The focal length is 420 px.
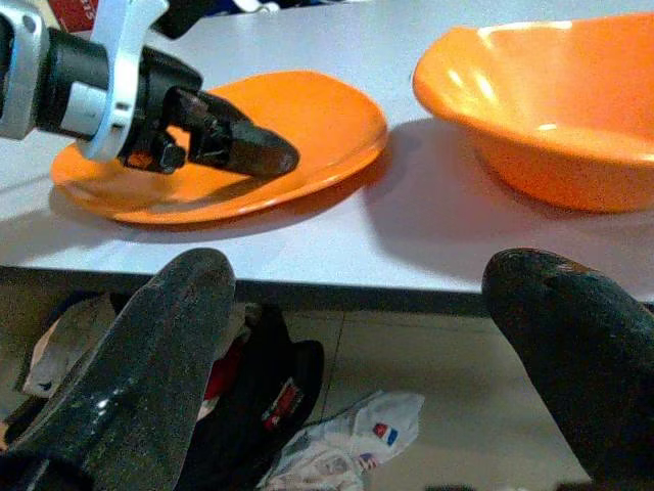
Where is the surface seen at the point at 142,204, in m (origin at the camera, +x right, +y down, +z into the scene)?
(-0.107, -0.021, 0.240)

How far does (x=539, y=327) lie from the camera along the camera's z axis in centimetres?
8.1

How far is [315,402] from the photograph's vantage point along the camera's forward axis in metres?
0.823

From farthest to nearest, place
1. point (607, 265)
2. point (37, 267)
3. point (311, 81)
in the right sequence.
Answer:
point (311, 81), point (37, 267), point (607, 265)

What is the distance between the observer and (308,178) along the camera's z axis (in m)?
0.237

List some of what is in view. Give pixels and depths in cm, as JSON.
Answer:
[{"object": "bowl", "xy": [573, 112], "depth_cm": 25.2}, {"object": "plate", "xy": [317, 112], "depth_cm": 32.0}]

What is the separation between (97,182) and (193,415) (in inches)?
9.03

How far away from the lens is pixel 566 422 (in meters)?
0.076

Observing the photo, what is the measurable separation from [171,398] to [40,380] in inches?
34.30

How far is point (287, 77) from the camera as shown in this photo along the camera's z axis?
0.360 metres

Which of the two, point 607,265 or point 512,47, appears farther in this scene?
point 512,47

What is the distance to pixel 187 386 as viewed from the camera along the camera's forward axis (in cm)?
7.2

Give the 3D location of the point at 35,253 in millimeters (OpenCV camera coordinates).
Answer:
(-158, 7, 223)

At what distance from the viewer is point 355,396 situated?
0.910 meters

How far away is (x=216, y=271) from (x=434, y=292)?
106 mm

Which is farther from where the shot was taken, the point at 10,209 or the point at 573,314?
the point at 10,209

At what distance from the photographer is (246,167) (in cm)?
23.4
